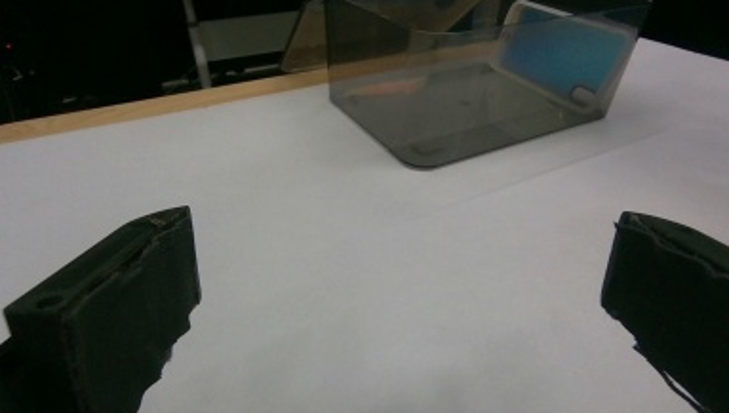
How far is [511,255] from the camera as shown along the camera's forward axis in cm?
23.8

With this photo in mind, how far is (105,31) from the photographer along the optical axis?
1425mm

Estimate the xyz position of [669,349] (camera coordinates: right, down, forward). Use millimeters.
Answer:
(55, 26, 74)

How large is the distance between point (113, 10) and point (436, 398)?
1660mm

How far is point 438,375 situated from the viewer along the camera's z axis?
0.179 meters

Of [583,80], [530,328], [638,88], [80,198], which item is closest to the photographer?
[530,328]

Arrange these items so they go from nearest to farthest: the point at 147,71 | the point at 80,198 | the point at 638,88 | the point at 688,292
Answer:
the point at 688,292 < the point at 80,198 < the point at 638,88 < the point at 147,71

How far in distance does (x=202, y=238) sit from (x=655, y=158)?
1.125 feet

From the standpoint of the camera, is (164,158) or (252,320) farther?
(164,158)

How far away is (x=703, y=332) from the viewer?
0.221 ft

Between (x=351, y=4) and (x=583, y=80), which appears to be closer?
(x=351, y=4)

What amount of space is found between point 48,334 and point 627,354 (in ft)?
0.714

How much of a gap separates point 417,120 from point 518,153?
0.324 feet

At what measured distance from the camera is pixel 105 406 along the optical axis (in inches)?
2.36

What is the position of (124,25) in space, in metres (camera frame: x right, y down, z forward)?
(-0.820, -0.619, 1.393)

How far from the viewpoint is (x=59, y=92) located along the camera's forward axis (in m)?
1.630

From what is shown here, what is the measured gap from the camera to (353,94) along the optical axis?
1.161 feet

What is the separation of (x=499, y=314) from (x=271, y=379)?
0.113 metres

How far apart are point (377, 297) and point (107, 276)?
162 millimetres

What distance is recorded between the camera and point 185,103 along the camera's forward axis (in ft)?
1.431

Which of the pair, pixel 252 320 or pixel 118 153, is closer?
pixel 252 320

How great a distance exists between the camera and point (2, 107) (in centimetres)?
109.1

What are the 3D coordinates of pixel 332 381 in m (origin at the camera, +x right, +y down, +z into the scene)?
(-0.014, 0.075, 0.176)
